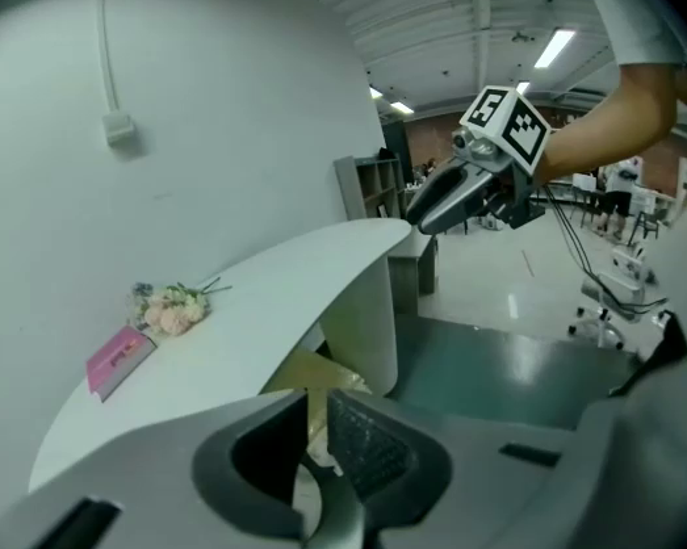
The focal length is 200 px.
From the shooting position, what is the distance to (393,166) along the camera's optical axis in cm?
165.3

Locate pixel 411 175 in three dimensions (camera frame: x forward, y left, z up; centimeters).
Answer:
(218.7, -80.7, 116.6)

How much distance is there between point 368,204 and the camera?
152.4 cm

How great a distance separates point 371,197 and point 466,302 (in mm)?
1276

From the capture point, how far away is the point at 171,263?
0.491 metres

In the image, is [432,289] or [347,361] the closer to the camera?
[347,361]

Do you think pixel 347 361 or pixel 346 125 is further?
pixel 346 125

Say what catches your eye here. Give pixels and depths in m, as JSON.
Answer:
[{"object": "stool", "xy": [318, 384], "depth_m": 0.538}]

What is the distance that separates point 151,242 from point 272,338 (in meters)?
0.542

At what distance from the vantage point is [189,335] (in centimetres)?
30.6

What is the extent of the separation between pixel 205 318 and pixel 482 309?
77.10 inches

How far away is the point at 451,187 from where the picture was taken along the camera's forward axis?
24.1 cm

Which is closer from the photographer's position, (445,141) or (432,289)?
(432,289)

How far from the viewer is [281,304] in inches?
12.90

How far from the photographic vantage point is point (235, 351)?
240mm

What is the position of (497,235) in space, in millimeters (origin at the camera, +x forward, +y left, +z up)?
(2833, -2500, 665)

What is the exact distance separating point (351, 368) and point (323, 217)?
2.578ft

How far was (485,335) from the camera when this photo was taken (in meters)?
0.994
